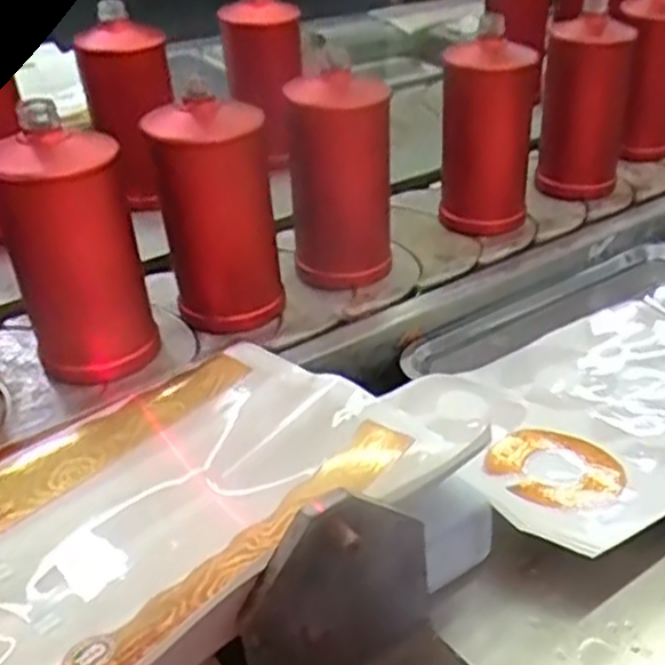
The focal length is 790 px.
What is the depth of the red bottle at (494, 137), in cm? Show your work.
Endpoints: (491, 12), (485, 235)
Physical span ≈ 22.1 cm
Span in the image = √((491 − 485)² + (235 − 12)²) = 223 px
Distance from the camera = focal length × physical span ÷ span in the image = 790 × 22.1 ÷ 223 = 78.3 cm
